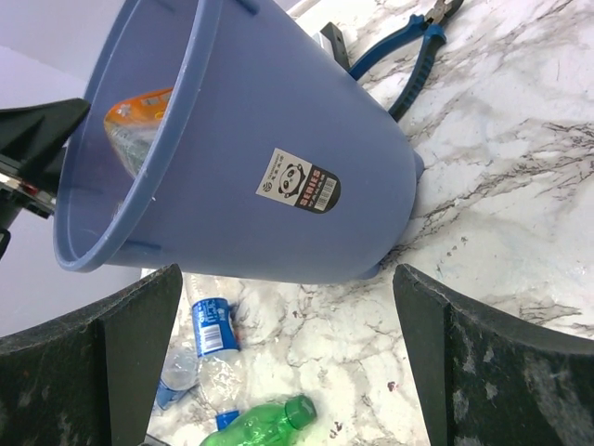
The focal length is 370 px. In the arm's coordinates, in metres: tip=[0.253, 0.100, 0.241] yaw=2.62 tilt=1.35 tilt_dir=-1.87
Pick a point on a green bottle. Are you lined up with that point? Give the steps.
Green bottle: pixel (269, 425)
Where the gripper would land, going straight down: (489, 322)
Offset right in the image ~ -0.233 m
Offset up in the image ~ -0.089 m
Image right, in the arm's axes = (cos(yaw), sin(yaw)) = (cos(2.62), sin(2.62)) = (-0.867, 0.498)
Image up, in the arm's axes = (-sin(yaw), cos(yaw)) = (-0.498, -0.867)
Move = offset right * image right + offset up * image up = -0.233 * (-0.867, 0.498) + (-0.089) * (-0.498, -0.867) = (0.246, -0.039) m
Goal = tip + move = (0.253, 0.100) + (0.246, -0.039) = (0.499, 0.061) m
Length of the move = sqrt(0.246**2 + (-0.039)**2) = 0.249 m
Lined up (within 0.02 m)? 0.249 >= 0.02, so no
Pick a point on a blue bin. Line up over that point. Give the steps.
Blue bin: pixel (279, 176)
Where the gripper would land, going straight down: (489, 322)
Offset right in the image ~ -0.039 m
Offset up in the image ~ 0.074 m
Image right, in the arm's axes = (cos(yaw), sin(yaw)) = (cos(2.62), sin(2.62)) = (-0.867, 0.498)
Image up, in the arm's axes = (-sin(yaw), cos(yaw)) = (-0.498, -0.867)
Move = offset right * image right + offset up * image up = -0.039 * (-0.867, 0.498) + 0.074 * (-0.498, -0.867) = (-0.003, -0.084) m
Goal = tip + move = (0.253, 0.100) + (-0.003, -0.084) = (0.250, 0.016) m
Length of the move = sqrt((-0.003)**2 + (-0.084)**2) = 0.084 m
Lined up before moving (within 0.02 m)? 0.084 >= 0.02, so no
